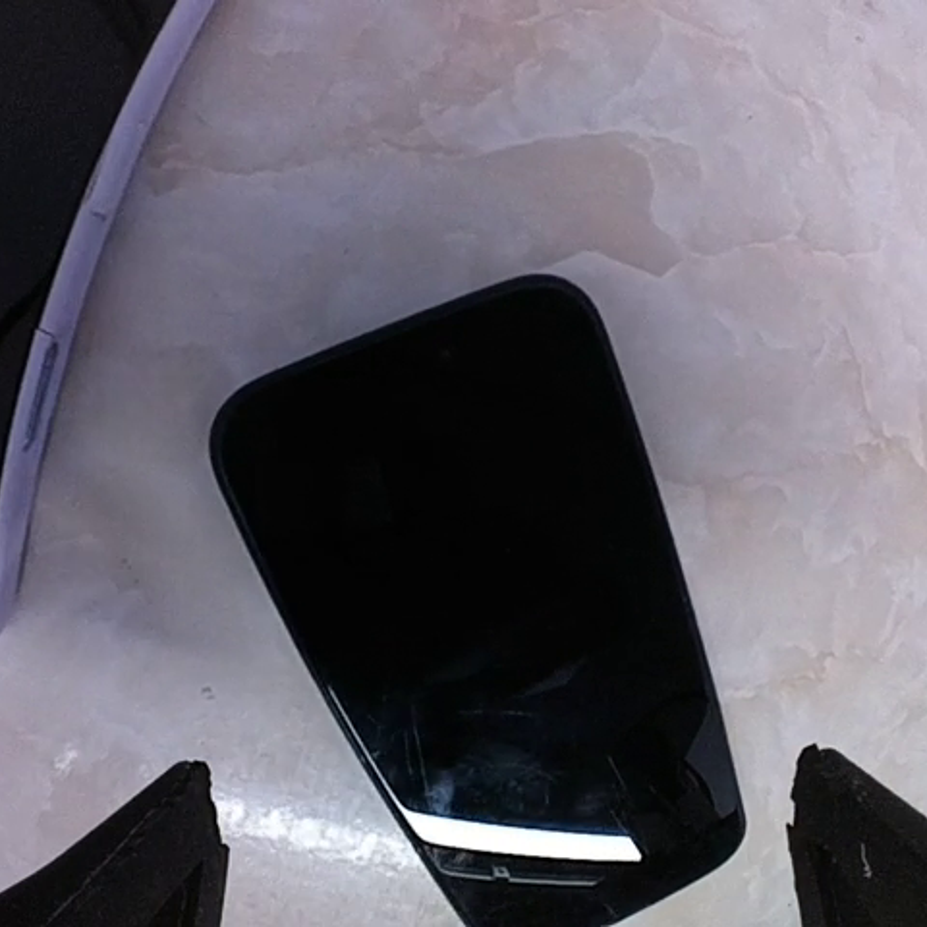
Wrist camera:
What left/right and up/down correction puts the black phone located at 441,487 dead ahead of the jaws? (Unit: cm) Reply in plain English.
=> To point right at the black phone located at 441,487, I need to shift 1.1 cm left and 3.2 cm up.
Forward gap along the approach axis between gripper tips and the black phone located at 441,487? (Unit: cm) Reply in plain English.
=> The approach-axis offset between the TCP and the black phone located at 441,487 is 4.1 cm.
